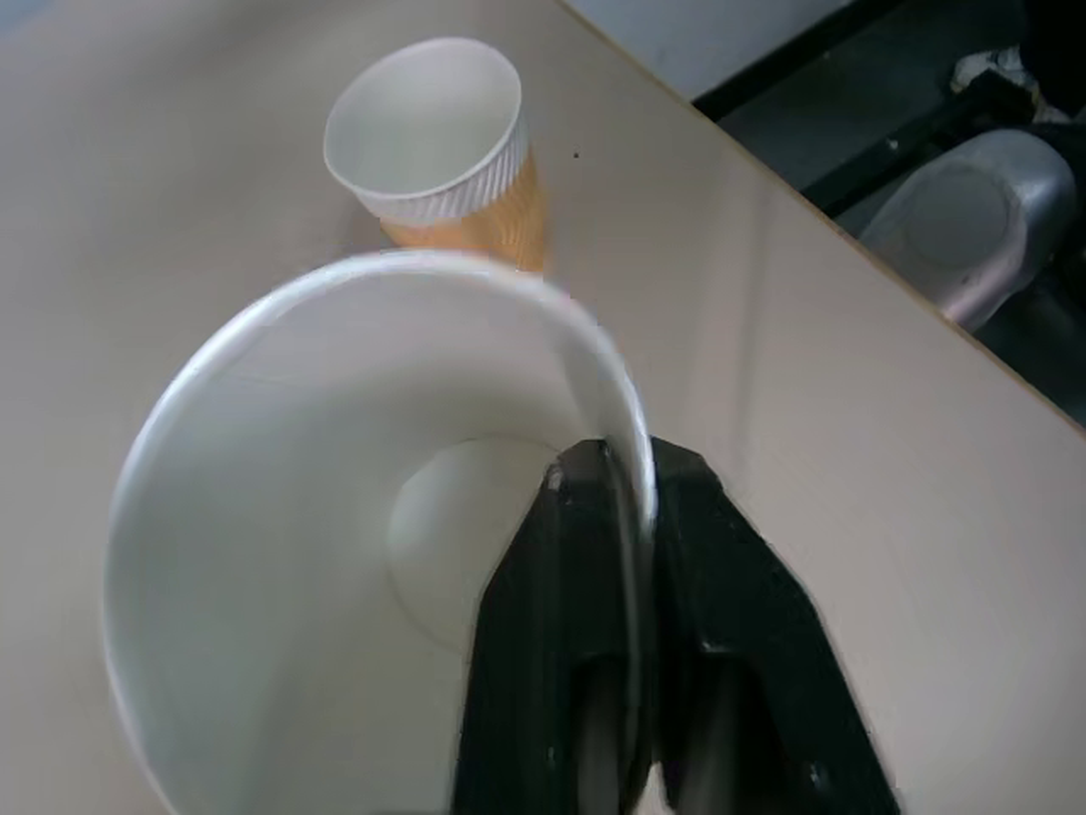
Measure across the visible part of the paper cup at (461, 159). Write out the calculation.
Actual size ~ 6.4 cm
Opposite edges: (343, 184), (529, 146)
Apparent size = sqrt((529 - 343)**2 + (184 - 146)**2) = 190 px
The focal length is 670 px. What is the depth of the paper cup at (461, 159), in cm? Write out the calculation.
Depth = focal length * actual size / apparent size = 670 * 6.4 / 190 = 22.6 cm
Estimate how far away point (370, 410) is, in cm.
12.4
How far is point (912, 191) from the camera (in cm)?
40.8
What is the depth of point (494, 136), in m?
0.232
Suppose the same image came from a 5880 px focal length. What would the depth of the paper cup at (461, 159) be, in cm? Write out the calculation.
Depth = focal length * actual size / apparent size = 5880 * 6.4 / 190 = 198.1 cm
